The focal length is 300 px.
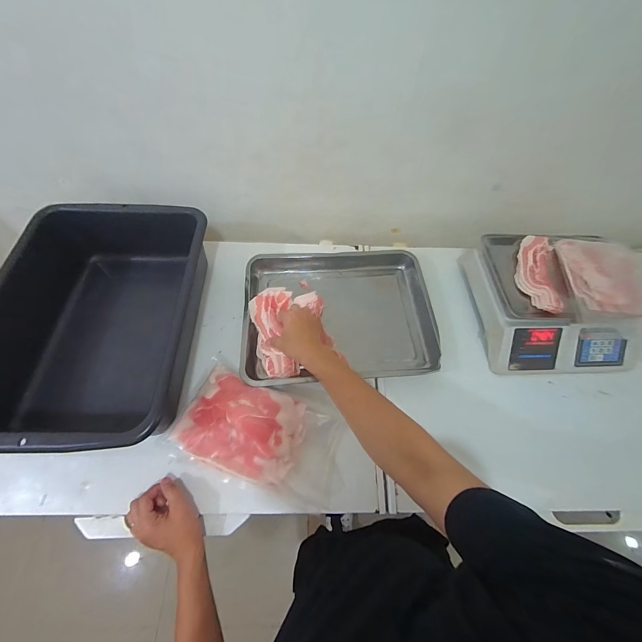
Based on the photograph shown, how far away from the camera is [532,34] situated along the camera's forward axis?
2.056ft

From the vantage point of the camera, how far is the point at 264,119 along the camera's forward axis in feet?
2.301

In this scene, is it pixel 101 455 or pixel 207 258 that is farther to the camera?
pixel 207 258

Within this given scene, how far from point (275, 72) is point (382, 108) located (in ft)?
0.889

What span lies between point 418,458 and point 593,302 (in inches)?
22.37

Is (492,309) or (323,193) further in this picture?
(323,193)

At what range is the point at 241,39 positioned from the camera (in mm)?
603

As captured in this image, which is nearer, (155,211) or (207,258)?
(155,211)

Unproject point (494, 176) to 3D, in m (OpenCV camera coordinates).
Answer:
(0.466, -0.389, 0.802)

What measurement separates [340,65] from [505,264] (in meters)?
0.588

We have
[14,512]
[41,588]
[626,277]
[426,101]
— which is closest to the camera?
[14,512]

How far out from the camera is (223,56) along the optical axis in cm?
61.7

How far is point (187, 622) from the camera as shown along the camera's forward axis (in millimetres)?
431

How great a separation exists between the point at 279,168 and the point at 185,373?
22.08 inches

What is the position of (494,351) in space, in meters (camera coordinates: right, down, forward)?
(0.389, 0.068, 0.666)

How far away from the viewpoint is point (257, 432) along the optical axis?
21.53 inches

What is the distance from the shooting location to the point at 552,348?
662mm

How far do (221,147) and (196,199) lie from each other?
160mm

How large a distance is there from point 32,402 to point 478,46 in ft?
3.966

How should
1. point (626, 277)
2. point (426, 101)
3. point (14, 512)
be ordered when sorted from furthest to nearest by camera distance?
point (426, 101) → point (626, 277) → point (14, 512)

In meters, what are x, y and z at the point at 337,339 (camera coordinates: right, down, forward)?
(0.040, 0.046, 0.724)

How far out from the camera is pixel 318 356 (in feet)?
1.744

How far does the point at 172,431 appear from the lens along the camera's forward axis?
56.6 centimetres
